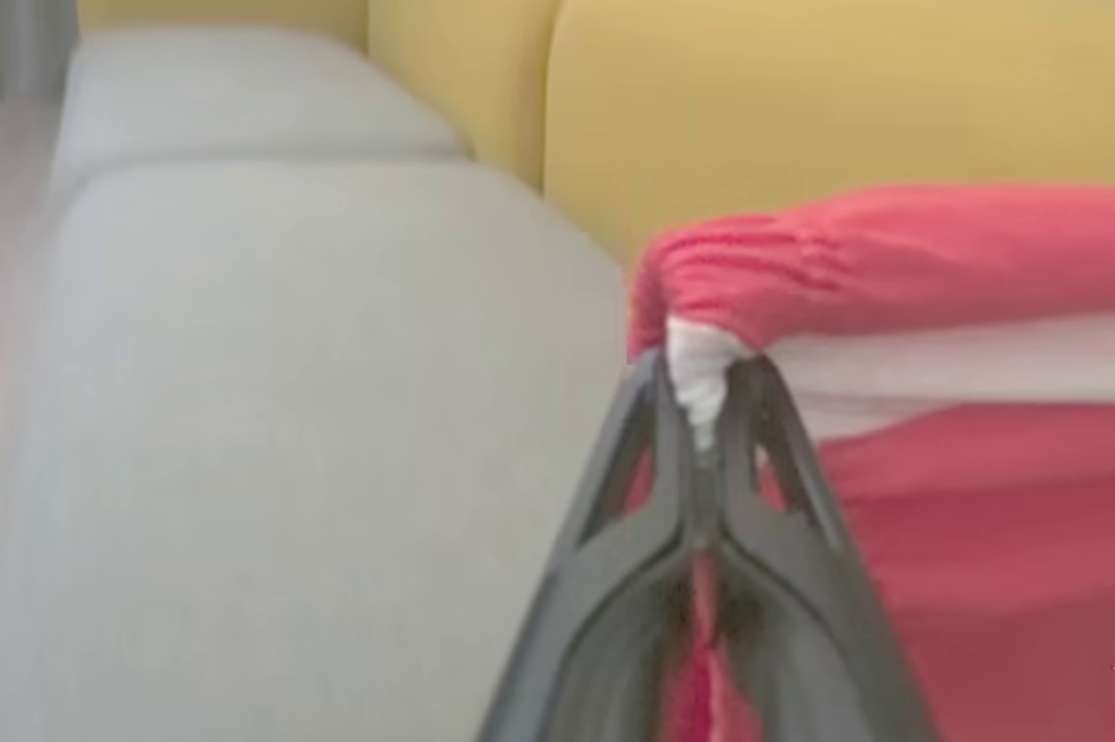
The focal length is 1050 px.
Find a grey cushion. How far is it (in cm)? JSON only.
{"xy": [141, 109], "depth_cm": 157.0}
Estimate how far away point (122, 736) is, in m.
0.45
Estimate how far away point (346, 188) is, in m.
1.23
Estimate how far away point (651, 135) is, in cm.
115.4
